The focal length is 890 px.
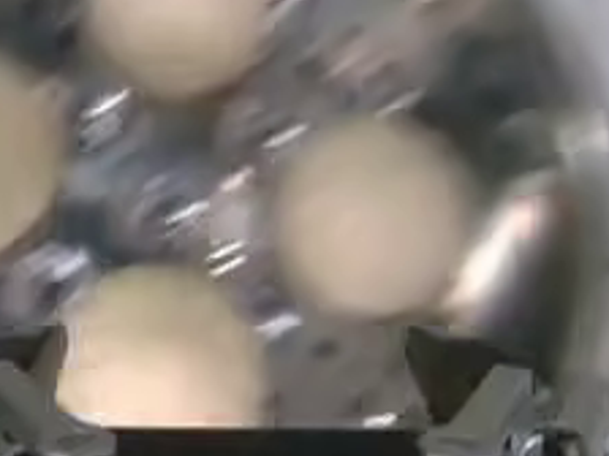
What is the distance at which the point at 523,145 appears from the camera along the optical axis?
33.3 centimetres

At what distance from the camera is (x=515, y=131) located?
33.5cm

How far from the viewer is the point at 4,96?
300 millimetres

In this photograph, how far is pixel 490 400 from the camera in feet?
0.585

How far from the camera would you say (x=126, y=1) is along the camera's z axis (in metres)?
0.324

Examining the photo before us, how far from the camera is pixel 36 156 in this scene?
0.994 ft

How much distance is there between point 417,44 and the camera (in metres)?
0.352

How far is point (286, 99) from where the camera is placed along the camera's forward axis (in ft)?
1.162

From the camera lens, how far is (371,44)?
1.164 feet
